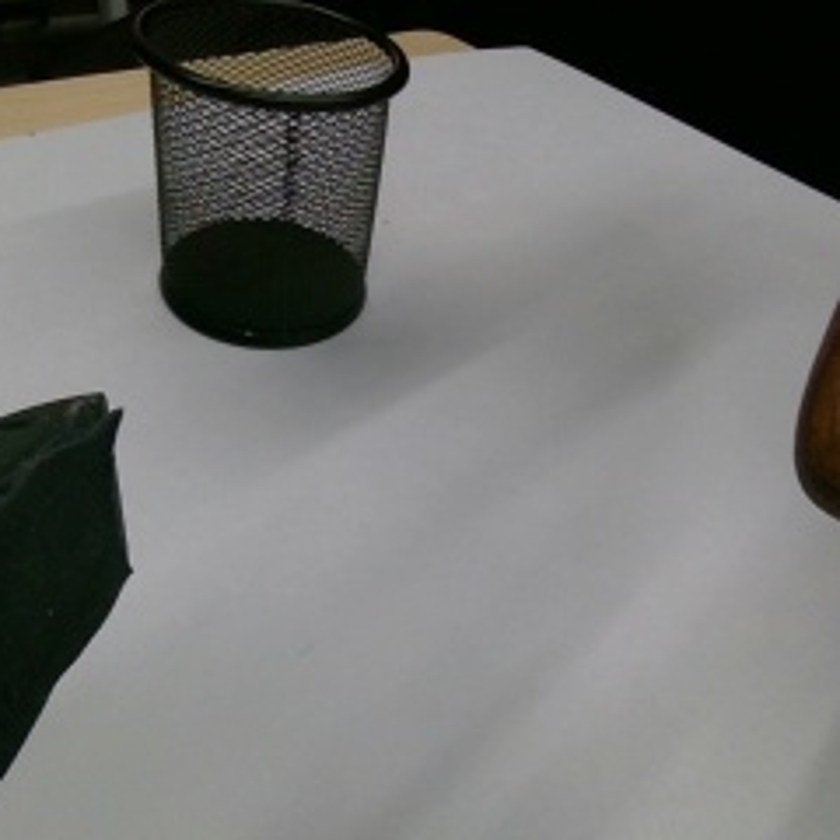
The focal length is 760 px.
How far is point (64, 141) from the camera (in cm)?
37.1
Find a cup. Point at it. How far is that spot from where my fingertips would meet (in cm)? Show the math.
Where the fingertips would meet: pixel (505, 471), depth ≈ 11.4 cm
Cup: pixel (246, 253), depth ≈ 26.3 cm
Ahead = object depth - fingertip depth = 26.3 - 11.4 = 14.9 cm
Right of the fingertips ≈ -7.7 cm
Down from the fingertips ≈ -6.5 cm
Total distance = sqrt(ahead^2 + right^2 + down^2) = sqrt(14.9^2 + (-7.7)^2 + (-6.5)^2) = 18.0 cm
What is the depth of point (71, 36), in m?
2.011
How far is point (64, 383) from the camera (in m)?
0.258
